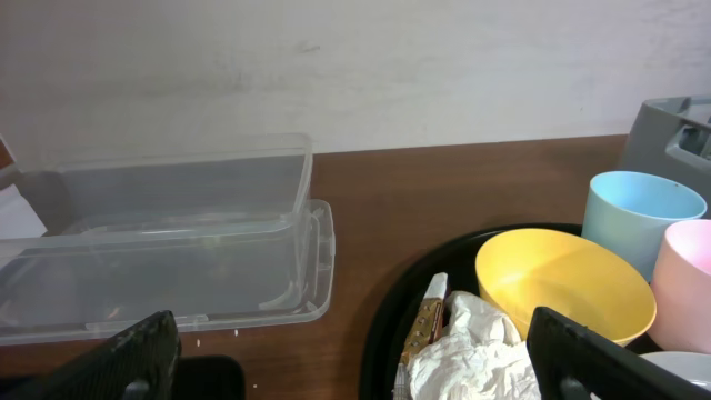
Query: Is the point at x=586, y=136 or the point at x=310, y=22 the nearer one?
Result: The closer one is the point at x=310, y=22.
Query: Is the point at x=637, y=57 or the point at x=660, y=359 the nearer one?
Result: The closer one is the point at x=660, y=359.
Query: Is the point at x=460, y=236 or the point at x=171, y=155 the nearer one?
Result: The closer one is the point at x=460, y=236.
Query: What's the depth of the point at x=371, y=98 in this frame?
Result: Its depth is about 23.3 inches.
